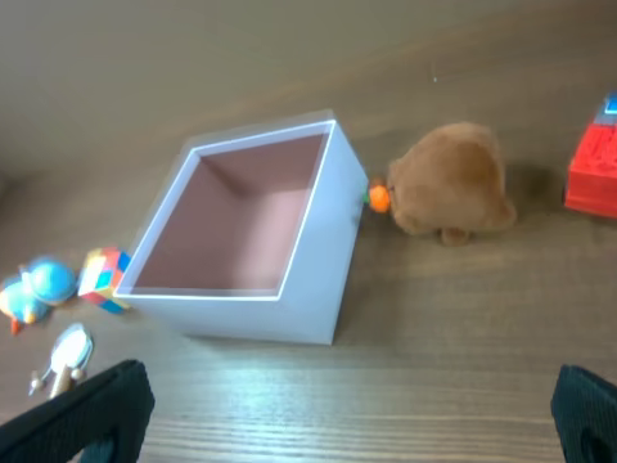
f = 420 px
Assuming x increases rightward, does the brown teddy bear have a smaller x-coordinate than the image's centre pixel? Format: JSON
Answer:
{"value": "no"}
If a curtain were drawn across the photo starting from the right edge, would the brown teddy bear be hidden before the centre is? Format: JSON
Answer:
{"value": "yes"}
